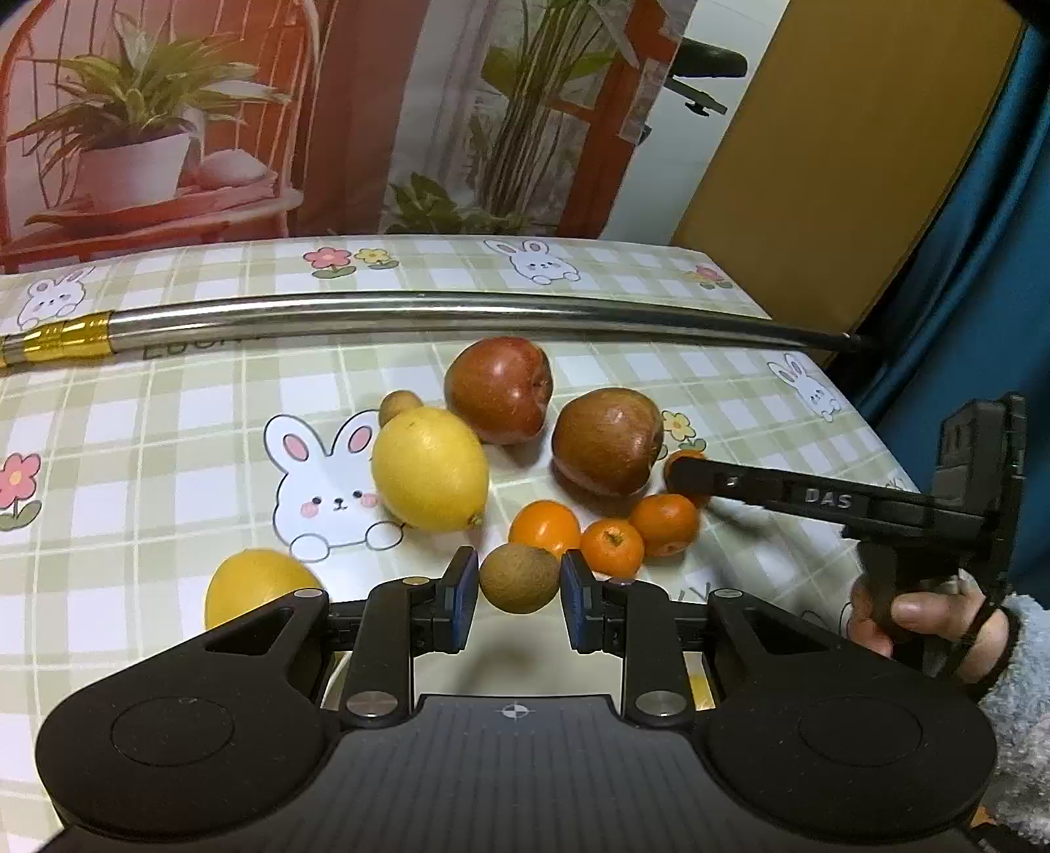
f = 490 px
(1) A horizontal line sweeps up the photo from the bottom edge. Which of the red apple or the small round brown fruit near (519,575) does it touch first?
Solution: the small round brown fruit
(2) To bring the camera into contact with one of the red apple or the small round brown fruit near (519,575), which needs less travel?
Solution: the small round brown fruit
